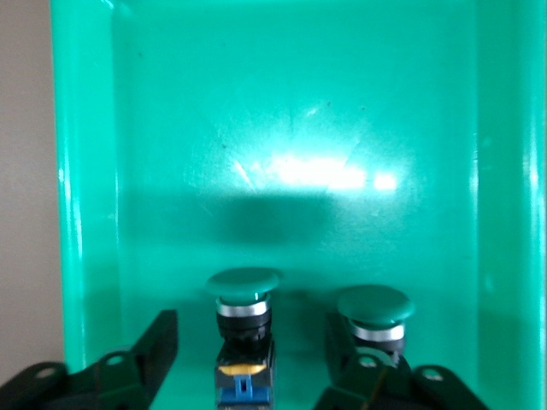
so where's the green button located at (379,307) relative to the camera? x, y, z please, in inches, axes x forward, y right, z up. (6.9, 2.2, -2.1)
